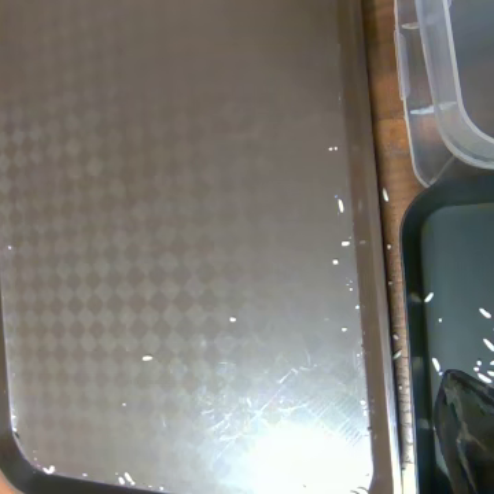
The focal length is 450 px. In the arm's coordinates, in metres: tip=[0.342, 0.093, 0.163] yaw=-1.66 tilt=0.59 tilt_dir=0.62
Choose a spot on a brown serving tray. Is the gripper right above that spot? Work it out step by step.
Brown serving tray: pixel (166, 131)
Going straight down, the gripper lands at: (331, 308)
Offset right in the picture ≈ -0.105 m
Offset up in the picture ≈ 0.110 m
Picture right, in the arm's axes = (cos(yaw), sin(yaw)) = (cos(-1.66), sin(-1.66)) = (-0.089, -0.996)
Picture up, in the arm's axes = (-sin(yaw), cos(yaw)) = (0.996, -0.089)
Move = offset right × picture right + offset up × picture up = -0.105 × (-0.089, -0.996) + 0.110 × (0.996, -0.089) = (0.119, 0.095) m
Goal = tip + move = (0.342, 0.093) + (0.119, 0.095) = (0.461, 0.188) m
Distance to move = √(0.119² + 0.095²) = 0.152 m
Lined up (within 0.02 m)? 0.152 ≥ 0.02, so no
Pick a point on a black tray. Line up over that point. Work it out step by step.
Black tray: pixel (478, 246)
Going straight down, the gripper lands at: (331, 308)
Offset right in the picture ≈ 0.072 m
Offset up in the picture ≈ 0.036 m
Picture right, in the arm's axes = (cos(yaw), sin(yaw)) = (cos(-1.66), sin(-1.66)) = (-0.089, -0.996)
Picture up, in the arm's axes = (-sin(yaw), cos(yaw)) = (0.996, -0.089)
Move = offset right × picture right + offset up × picture up = 0.072 × (-0.089, -0.996) + 0.036 × (0.996, -0.089) = (0.029, -0.075) m
Goal = tip + move = (0.342, 0.093) + (0.029, -0.075) = (0.371, 0.018) m
Distance to move = √(0.029² + (-0.075)²) = 0.080 m
Already lined up (within 0.02 m)? 0.080 ≥ 0.02, so no
